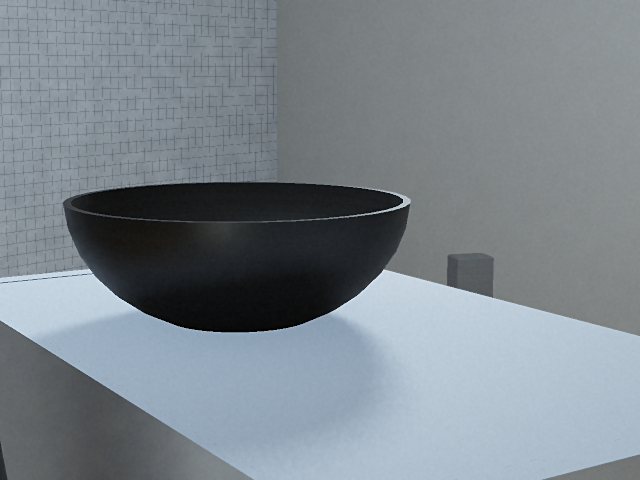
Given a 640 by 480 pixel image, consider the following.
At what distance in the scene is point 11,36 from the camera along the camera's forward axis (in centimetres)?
327.6

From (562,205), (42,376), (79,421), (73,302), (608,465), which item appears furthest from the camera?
(562,205)

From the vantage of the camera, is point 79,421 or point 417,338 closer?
point 79,421

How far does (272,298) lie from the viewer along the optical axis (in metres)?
0.414

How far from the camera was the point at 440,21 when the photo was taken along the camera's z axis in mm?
3748

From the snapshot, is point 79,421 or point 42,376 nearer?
point 79,421

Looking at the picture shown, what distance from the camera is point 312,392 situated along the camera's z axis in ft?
1.185

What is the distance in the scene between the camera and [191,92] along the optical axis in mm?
3870

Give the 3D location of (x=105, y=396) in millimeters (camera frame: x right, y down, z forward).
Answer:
(-69, 51, 368)

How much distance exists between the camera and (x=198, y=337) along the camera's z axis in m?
0.433

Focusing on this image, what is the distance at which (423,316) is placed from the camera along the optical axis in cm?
47.0

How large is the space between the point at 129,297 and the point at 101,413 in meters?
0.069

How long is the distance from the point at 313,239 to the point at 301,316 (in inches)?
1.66

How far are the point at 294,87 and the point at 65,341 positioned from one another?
378.5cm

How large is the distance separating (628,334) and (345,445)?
6.78 inches

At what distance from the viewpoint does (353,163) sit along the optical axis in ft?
13.250

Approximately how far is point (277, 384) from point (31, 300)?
17.4 centimetres

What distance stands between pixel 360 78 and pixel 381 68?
96 mm

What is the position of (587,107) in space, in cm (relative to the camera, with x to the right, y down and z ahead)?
(81.5, -40.4, 346.3)

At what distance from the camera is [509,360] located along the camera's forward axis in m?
0.401

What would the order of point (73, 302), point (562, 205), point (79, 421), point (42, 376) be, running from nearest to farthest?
1. point (79, 421)
2. point (42, 376)
3. point (73, 302)
4. point (562, 205)

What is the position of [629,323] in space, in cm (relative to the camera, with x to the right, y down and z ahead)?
(94.3, 25.4, 346.2)

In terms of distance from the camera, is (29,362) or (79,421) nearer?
(79,421)
